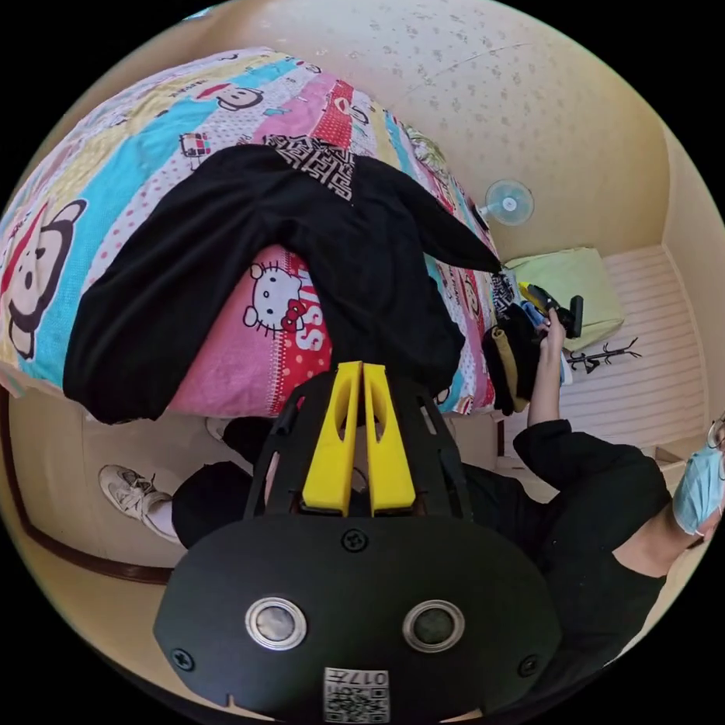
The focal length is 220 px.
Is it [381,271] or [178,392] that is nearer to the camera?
[178,392]

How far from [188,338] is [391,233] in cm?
38.2

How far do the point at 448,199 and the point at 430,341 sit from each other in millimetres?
959

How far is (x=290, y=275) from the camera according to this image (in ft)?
0.793

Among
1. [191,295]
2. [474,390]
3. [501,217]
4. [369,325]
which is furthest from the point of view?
[501,217]

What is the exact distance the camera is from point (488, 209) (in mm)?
1204

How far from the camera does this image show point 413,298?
39.1 centimetres

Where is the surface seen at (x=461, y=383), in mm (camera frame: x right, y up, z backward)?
(235, -49, -486)

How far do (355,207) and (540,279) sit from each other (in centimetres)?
245.7

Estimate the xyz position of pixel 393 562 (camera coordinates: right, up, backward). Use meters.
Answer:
(0.008, -0.049, -0.039)

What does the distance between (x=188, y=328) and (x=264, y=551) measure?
0.646ft

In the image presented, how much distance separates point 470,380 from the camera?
0.523 meters

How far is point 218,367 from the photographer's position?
18.7 centimetres

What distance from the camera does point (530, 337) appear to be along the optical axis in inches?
24.04

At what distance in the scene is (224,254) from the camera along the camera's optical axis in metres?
0.183

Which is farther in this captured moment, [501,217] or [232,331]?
[501,217]

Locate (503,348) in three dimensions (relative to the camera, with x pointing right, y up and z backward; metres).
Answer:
(0.475, 0.050, -0.648)

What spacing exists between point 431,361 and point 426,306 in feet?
0.381

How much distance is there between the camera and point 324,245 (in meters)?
0.277

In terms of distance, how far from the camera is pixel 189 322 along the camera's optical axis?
161 millimetres

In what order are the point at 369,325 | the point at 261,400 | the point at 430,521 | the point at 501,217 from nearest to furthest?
the point at 430,521, the point at 261,400, the point at 369,325, the point at 501,217

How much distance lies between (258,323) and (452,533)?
23.1 centimetres

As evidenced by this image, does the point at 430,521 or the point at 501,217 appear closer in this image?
the point at 430,521
